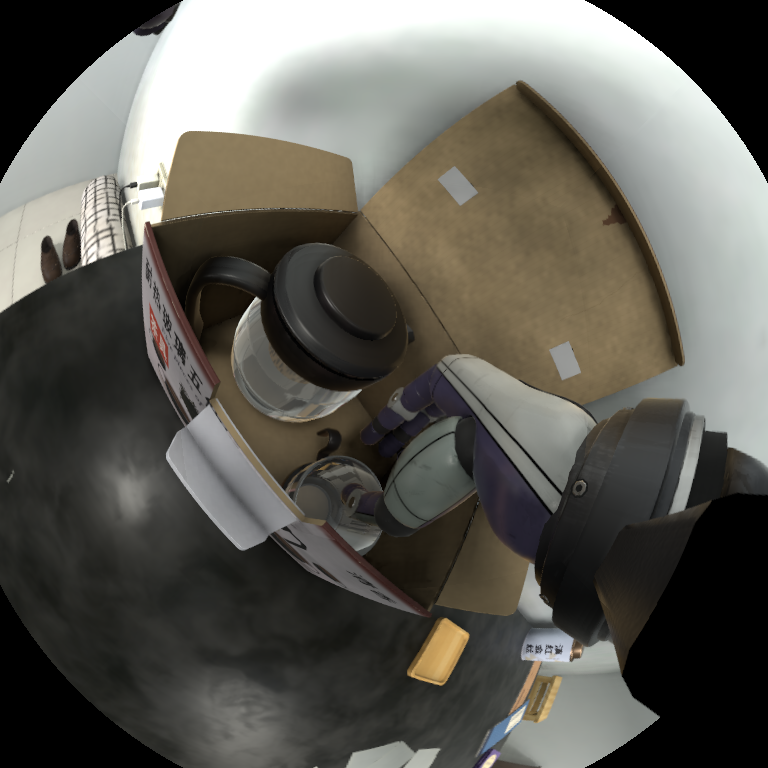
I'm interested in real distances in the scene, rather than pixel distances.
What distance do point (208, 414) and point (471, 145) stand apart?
0.20 metres

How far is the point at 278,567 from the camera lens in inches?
5.91

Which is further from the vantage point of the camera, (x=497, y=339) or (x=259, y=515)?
(x=497, y=339)

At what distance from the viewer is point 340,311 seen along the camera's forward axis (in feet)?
0.40

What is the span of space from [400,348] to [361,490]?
0.09m

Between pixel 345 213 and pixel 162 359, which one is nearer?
pixel 162 359

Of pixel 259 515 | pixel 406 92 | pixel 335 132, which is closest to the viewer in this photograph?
pixel 259 515

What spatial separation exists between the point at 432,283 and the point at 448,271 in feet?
0.05

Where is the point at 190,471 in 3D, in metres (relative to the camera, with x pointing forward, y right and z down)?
(0.069, -0.067, 0.030)

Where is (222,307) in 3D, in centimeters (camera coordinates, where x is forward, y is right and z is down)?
(16.6, -12.3, -5.8)

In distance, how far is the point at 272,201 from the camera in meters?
0.10

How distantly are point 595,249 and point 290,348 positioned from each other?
0.582 feet

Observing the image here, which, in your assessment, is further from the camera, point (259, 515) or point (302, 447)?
point (302, 447)

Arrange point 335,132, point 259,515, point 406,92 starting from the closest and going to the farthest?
1. point 259,515
2. point 406,92
3. point 335,132

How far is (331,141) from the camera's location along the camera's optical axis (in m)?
0.15

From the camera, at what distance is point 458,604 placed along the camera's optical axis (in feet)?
0.29

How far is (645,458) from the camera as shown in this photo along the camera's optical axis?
0.090ft

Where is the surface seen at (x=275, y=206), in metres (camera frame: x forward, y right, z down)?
(0.108, -0.058, -0.095)

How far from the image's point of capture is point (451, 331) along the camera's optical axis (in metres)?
0.18

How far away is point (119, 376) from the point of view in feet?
0.38

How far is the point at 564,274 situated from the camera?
119mm

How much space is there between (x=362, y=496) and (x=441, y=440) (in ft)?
0.21

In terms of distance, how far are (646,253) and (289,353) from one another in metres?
0.20
